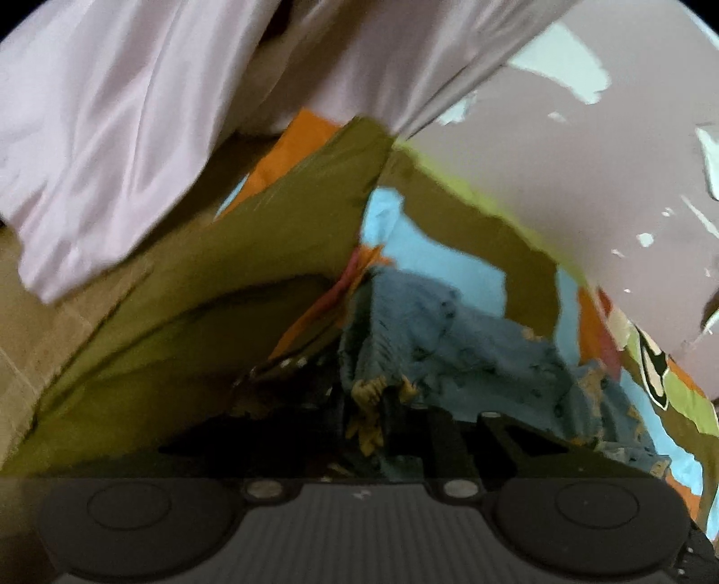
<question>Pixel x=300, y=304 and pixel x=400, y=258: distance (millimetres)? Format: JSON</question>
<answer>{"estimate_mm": 83}</answer>
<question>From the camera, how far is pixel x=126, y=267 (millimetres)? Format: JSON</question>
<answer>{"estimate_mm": 178}</answer>
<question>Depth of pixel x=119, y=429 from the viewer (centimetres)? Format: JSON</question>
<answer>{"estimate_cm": 10.9}</answer>
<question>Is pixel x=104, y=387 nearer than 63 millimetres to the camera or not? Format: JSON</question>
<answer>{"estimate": false}</answer>
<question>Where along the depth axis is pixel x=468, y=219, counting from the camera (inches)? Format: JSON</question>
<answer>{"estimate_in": 11.3}</answer>
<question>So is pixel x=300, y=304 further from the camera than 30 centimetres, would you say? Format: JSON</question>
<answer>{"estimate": false}</answer>
